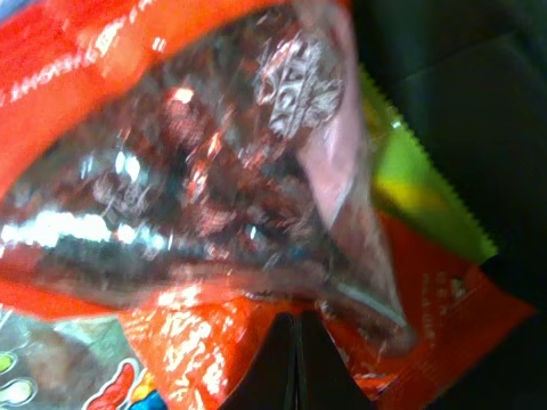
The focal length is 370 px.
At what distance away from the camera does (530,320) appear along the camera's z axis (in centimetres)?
10.0

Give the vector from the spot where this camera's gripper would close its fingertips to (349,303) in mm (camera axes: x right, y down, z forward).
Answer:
(18, -6, 12)

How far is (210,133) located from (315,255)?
44 mm

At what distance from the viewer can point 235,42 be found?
0.096m

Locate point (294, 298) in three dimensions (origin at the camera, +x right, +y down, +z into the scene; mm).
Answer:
(6, 27, 107)

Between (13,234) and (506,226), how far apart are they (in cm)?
13.6

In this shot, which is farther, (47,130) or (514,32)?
(47,130)

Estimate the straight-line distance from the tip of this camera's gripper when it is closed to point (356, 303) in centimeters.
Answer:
2.4

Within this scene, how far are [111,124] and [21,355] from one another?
0.243 ft

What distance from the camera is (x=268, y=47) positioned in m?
0.096

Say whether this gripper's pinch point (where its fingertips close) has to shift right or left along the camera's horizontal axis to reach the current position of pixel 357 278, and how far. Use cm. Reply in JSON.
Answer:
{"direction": "right", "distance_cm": 2.0}

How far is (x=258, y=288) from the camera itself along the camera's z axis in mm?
103

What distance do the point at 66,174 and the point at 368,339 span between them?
0.097 metres

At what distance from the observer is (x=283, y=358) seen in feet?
0.232

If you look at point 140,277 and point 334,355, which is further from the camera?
point 140,277

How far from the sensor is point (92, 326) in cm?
11.6

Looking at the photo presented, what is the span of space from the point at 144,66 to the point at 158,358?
3.10 inches

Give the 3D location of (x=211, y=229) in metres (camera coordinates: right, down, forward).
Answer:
(-0.016, 0.007, 0.099)

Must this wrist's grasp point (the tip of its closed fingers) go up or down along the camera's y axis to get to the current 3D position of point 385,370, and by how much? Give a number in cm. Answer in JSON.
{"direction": "down", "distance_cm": 1.7}

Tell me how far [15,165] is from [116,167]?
0.075 ft

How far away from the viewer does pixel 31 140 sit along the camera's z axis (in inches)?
3.60

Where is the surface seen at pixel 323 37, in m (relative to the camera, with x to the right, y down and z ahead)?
(0.013, -0.044, 0.096)

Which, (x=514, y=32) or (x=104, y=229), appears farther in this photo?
(x=104, y=229)

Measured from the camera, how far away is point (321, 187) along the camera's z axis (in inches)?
4.00

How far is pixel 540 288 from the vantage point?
0.107 meters
